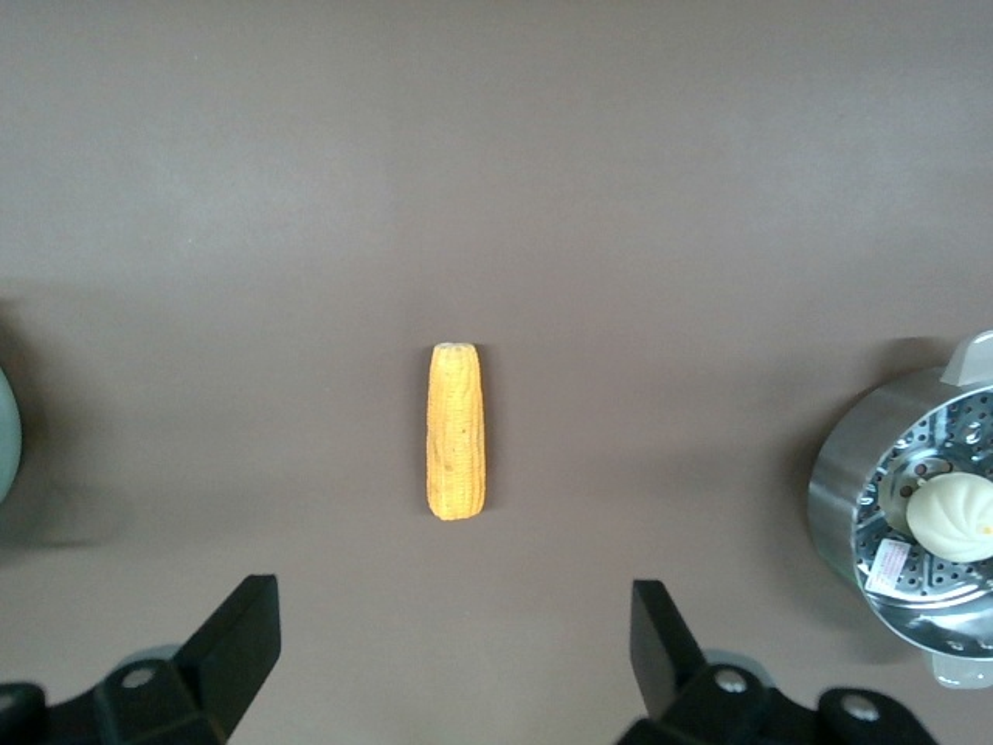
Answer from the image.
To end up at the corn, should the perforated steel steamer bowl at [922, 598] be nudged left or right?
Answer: left
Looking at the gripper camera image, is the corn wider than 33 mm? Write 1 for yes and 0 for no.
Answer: 1
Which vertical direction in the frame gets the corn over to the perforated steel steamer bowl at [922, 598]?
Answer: down
